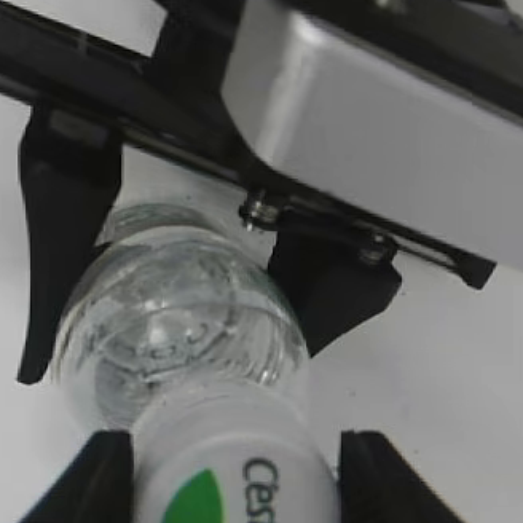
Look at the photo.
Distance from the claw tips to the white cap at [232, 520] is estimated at 1.1 centimetres.
